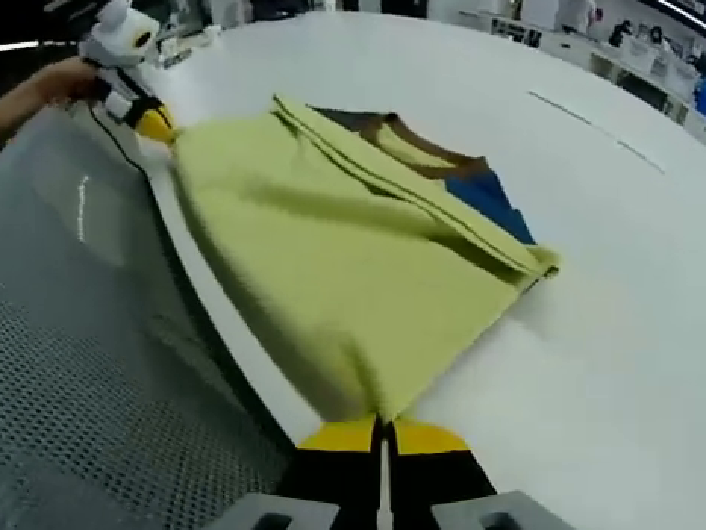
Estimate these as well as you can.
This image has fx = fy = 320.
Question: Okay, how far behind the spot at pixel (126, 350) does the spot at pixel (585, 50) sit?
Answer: The additional distance from the camera to the spot at pixel (585, 50), beyond the spot at pixel (126, 350), is 120.5 cm.

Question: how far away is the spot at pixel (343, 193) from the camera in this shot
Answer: The range from the camera to the spot at pixel (343, 193) is 23.4 cm.

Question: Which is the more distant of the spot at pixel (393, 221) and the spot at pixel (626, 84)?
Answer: Between the spot at pixel (393, 221) and the spot at pixel (626, 84), the one lying at greater depth is the spot at pixel (626, 84).

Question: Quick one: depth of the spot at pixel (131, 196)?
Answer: Relative to the camera, the spot at pixel (131, 196) sits at a depth of 30.4 cm.

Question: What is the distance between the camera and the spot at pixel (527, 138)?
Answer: The range from the camera to the spot at pixel (527, 138) is 32.6 cm.

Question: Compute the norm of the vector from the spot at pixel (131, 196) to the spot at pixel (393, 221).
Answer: The distance from the spot at pixel (131, 196) to the spot at pixel (393, 221) is 30.6 cm.

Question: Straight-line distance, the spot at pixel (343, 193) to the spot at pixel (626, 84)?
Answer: From the spot at pixel (343, 193) to the spot at pixel (626, 84) it is 329.8 cm.

